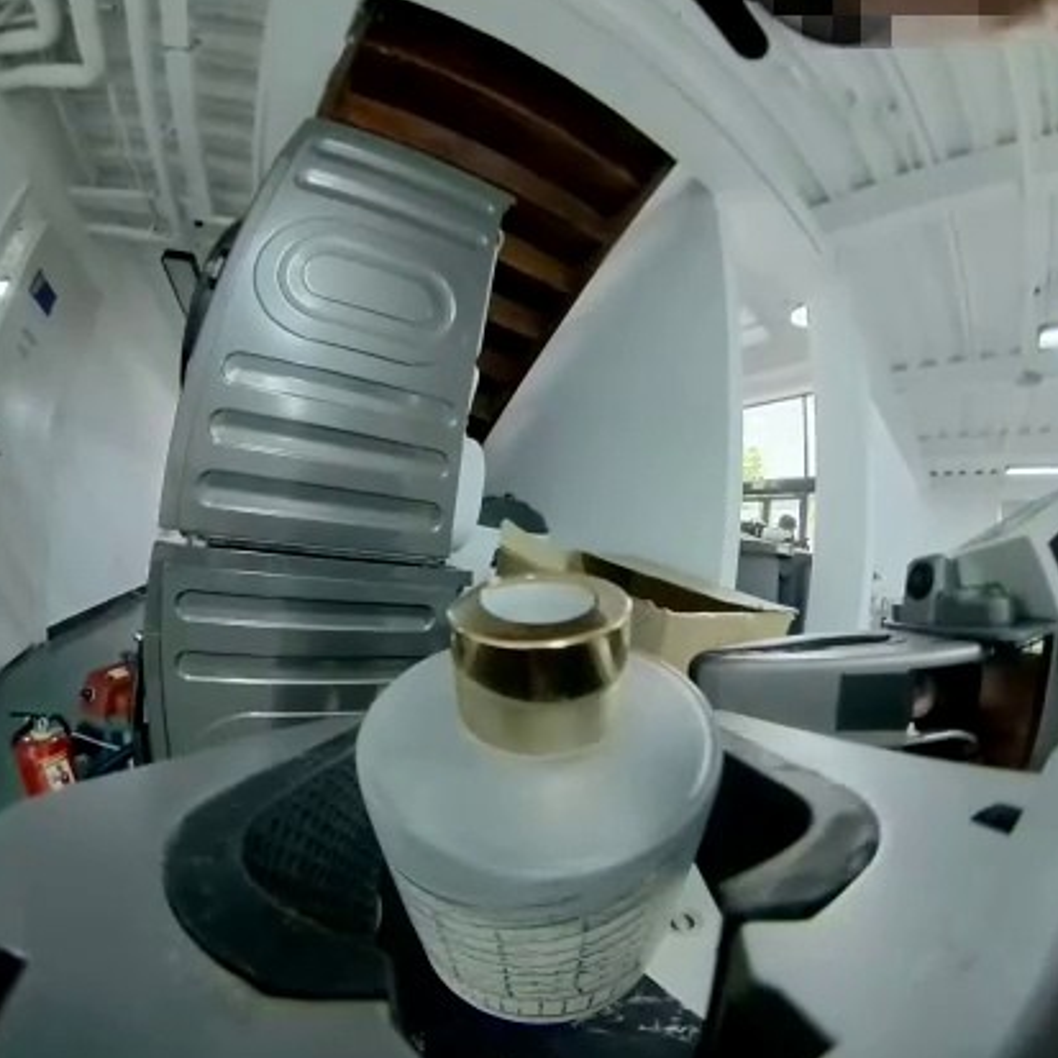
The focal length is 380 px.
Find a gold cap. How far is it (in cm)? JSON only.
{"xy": [536, 644], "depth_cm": 6.4}
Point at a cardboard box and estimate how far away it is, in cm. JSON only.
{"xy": [685, 618], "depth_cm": 59.3}
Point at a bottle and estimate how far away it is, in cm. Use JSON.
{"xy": [544, 767], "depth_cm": 6.5}
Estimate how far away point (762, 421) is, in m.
6.208
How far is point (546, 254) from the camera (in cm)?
149.3
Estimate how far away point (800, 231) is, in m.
1.158
